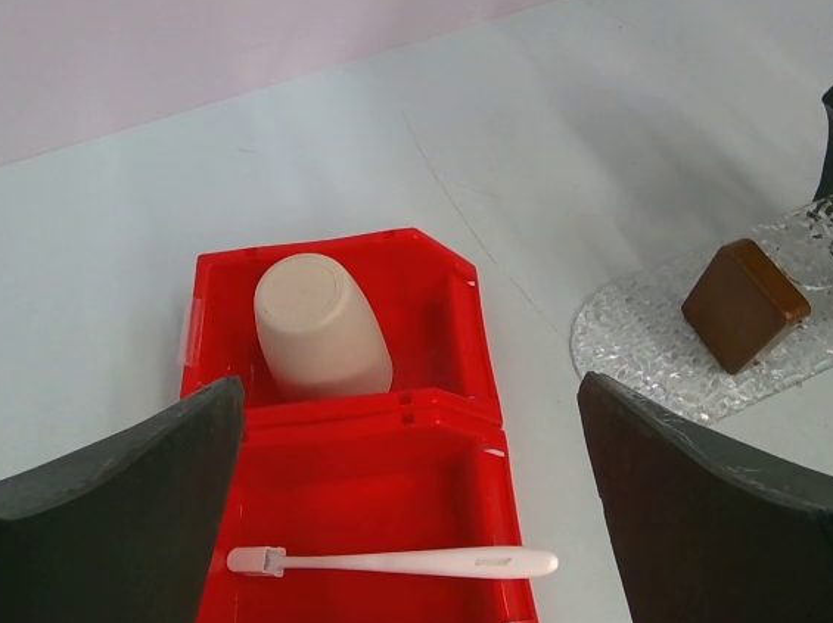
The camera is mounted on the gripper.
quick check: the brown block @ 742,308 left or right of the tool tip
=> Right
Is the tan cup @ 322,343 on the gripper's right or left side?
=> Left
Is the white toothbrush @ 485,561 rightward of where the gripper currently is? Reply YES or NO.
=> YES
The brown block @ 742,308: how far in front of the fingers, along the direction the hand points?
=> 15.2 centimeters
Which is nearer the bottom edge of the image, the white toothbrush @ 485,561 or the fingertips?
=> The white toothbrush @ 485,561
